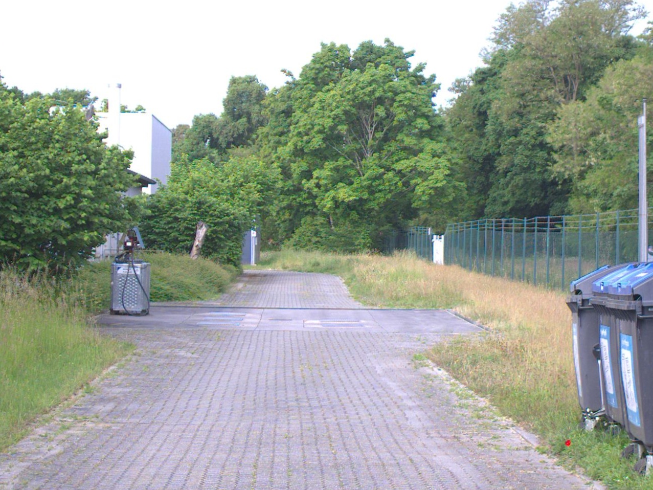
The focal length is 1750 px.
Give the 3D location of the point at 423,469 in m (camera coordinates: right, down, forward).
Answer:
(0.70, 1.61, 12.65)

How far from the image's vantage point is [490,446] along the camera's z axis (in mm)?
14721

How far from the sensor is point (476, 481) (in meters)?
12.0

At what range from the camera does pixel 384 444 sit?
1457 centimetres

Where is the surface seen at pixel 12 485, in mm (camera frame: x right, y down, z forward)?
(-2043, 1555, 11378)

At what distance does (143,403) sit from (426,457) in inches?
197

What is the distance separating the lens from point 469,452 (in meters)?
14.2

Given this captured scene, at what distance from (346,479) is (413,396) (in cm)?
764

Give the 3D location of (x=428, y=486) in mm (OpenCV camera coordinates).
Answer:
(679, 1594, 11636)

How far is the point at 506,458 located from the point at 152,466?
2.84 meters

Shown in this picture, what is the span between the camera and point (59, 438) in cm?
1447

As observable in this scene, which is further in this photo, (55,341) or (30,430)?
(55,341)

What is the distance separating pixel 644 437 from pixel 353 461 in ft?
7.24

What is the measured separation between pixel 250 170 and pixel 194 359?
168 ft

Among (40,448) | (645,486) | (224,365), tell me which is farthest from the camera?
(224,365)

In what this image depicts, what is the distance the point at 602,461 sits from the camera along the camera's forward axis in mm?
12699

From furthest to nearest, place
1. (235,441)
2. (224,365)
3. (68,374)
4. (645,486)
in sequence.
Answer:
(224,365), (68,374), (235,441), (645,486)

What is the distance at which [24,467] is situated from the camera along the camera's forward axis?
12306mm

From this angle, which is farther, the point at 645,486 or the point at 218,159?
the point at 218,159

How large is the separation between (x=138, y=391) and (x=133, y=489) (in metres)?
7.99

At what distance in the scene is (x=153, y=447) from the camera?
45.9 ft

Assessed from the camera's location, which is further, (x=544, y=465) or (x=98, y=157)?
(x=98, y=157)

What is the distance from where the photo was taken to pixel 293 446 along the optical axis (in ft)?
46.6
